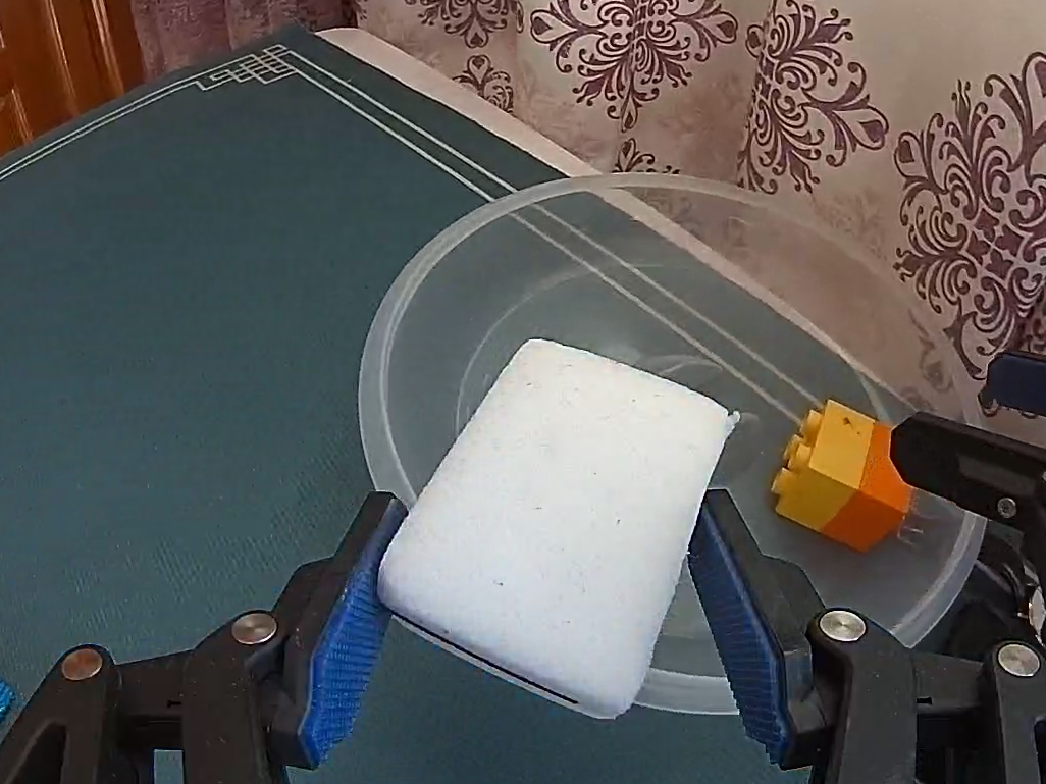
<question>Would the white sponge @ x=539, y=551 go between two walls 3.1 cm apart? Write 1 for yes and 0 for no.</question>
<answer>0</answer>
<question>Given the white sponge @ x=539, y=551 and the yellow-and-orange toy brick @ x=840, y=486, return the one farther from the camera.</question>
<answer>the yellow-and-orange toy brick</answer>
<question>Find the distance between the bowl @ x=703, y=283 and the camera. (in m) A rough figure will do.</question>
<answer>0.28 m</answer>
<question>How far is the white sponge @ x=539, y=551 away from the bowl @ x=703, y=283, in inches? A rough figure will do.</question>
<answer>8 in</answer>
